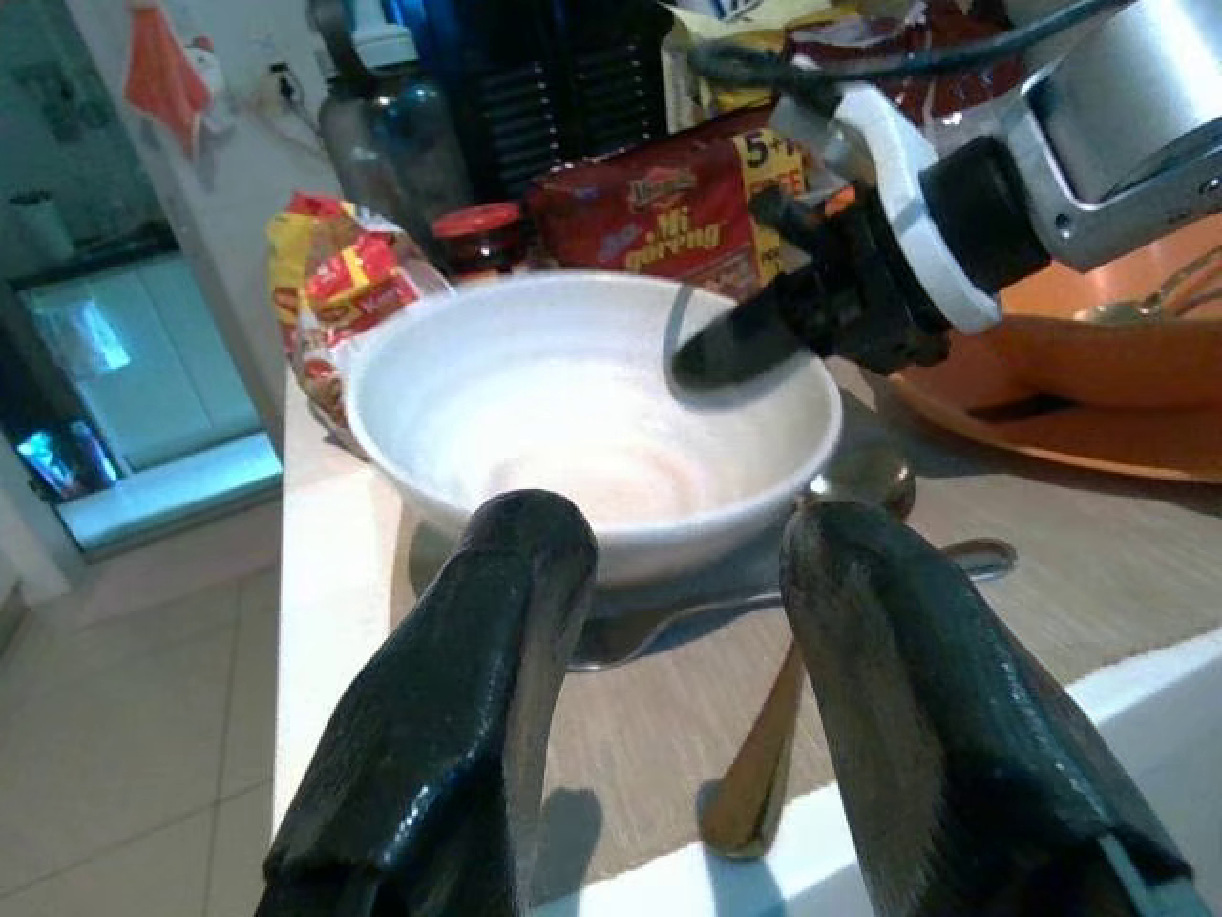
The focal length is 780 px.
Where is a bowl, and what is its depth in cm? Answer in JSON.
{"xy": [573, 430], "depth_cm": 33.6}
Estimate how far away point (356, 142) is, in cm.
54.3
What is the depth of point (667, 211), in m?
0.504
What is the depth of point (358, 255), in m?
0.441
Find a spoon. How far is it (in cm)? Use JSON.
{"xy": [764, 744], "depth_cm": 22.2}
